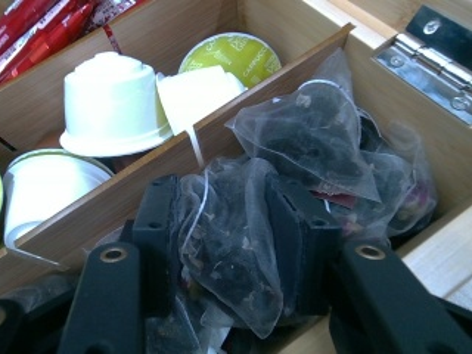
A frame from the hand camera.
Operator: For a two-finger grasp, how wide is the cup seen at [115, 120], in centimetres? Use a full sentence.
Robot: For the cup seen at [115, 120], the width is 3.9 cm.
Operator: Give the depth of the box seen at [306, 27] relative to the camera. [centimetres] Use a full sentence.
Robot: Measured from the camera, the box seen at [306, 27] is 13.1 cm away.
